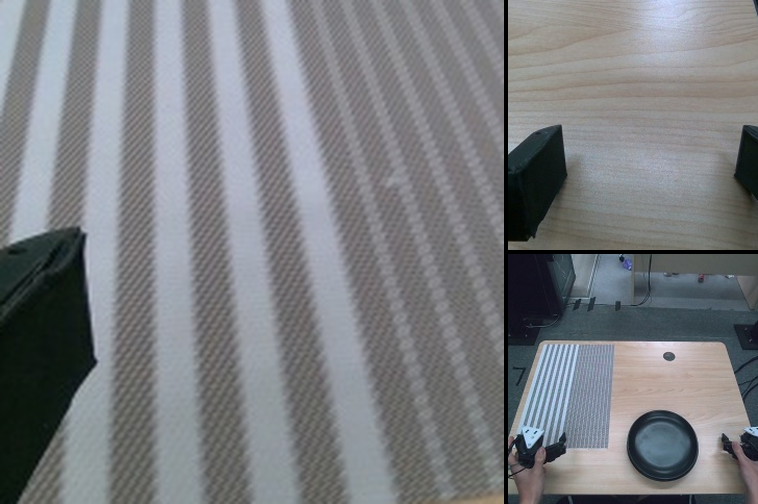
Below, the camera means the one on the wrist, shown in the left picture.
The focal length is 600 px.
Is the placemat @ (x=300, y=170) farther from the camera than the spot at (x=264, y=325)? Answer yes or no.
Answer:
Yes.
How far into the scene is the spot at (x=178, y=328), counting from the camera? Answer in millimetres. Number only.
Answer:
172
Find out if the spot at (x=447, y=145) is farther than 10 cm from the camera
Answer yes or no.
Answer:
Yes.
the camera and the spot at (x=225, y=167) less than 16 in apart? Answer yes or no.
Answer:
Yes.
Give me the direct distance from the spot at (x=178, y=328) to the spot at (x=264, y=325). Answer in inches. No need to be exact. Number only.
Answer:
1
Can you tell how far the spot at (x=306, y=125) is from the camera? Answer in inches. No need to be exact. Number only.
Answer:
8
